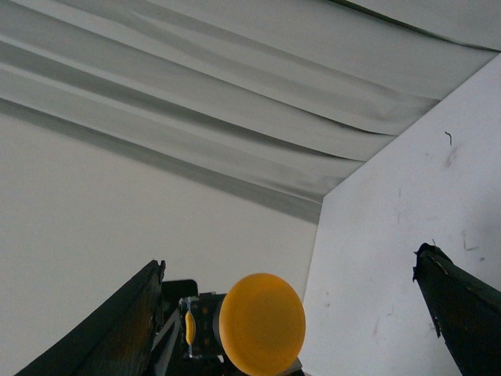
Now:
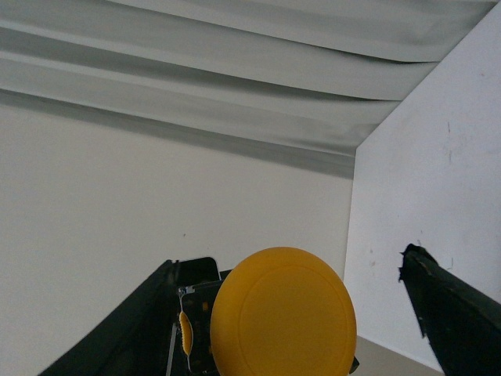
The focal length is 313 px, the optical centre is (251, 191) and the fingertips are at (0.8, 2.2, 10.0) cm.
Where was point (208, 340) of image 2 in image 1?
[207, 334]
